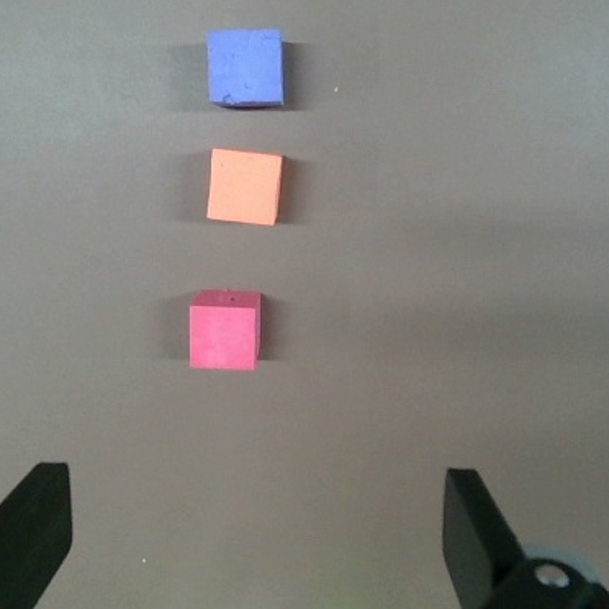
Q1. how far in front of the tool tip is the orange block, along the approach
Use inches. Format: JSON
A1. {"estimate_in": 15}

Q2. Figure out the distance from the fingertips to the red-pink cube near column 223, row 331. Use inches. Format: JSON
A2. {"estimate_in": 16}

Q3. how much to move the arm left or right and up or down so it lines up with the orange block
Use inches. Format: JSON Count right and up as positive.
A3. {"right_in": -1, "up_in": 4}

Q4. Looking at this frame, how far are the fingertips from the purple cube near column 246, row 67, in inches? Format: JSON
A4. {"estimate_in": 17}

